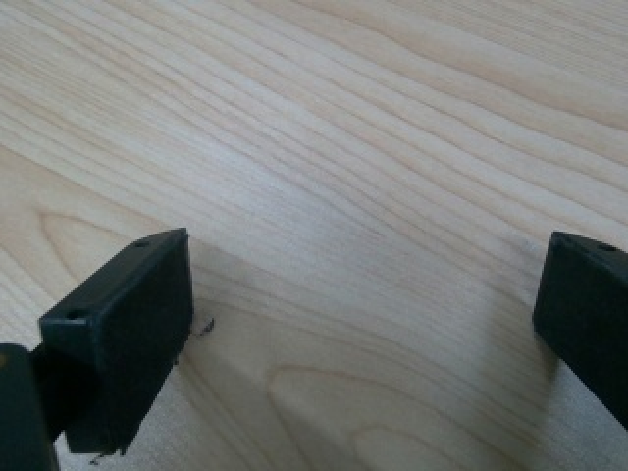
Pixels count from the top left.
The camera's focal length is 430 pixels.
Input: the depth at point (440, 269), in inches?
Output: approximately 4.2 in
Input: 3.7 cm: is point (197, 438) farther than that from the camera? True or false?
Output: true
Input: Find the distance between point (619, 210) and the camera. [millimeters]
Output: approximately 114 mm
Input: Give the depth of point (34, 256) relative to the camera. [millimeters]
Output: approximately 112 mm
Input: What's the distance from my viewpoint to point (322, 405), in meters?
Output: approximately 0.094 m
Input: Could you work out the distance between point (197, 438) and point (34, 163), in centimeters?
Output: approximately 9.2 cm
